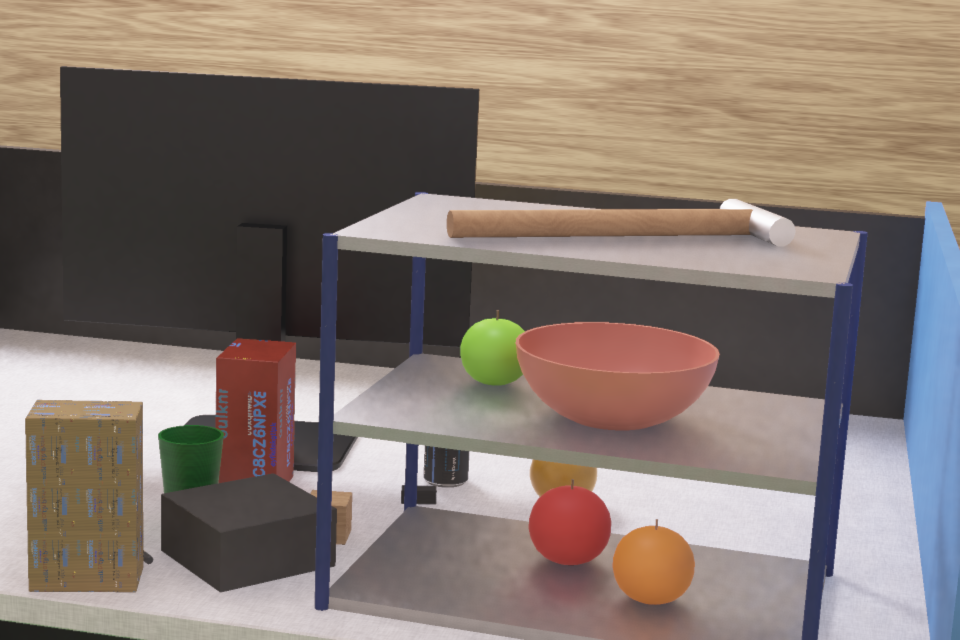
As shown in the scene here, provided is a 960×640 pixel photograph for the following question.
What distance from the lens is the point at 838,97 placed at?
12.241ft

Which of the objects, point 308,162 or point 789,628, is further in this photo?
point 308,162

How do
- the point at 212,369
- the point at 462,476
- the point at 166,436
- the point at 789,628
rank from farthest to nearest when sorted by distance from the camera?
the point at 212,369
the point at 462,476
the point at 166,436
the point at 789,628

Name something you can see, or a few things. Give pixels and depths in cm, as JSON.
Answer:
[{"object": "hammer", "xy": [623, 223], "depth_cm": 150.3}, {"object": "bowl", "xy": [614, 389], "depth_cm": 145.1}]

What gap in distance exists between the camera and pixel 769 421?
5.128ft

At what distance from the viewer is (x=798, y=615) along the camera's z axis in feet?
5.079

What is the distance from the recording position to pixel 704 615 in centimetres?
153.8

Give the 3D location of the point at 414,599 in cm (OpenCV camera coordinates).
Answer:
(-6.2, 26.5, 154.4)

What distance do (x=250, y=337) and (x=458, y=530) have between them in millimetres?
396

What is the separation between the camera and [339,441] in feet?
6.617

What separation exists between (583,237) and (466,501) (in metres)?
0.462

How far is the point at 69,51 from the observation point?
419.5cm

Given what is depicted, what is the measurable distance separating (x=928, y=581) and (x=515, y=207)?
0.556 m

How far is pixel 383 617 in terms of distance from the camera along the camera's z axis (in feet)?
5.022

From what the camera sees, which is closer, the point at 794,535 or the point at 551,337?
the point at 551,337

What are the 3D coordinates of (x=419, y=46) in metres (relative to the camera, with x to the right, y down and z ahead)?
(-0.147, -0.665, 3.956)

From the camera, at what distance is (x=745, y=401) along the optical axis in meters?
1.628

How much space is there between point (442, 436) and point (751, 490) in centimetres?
59.1
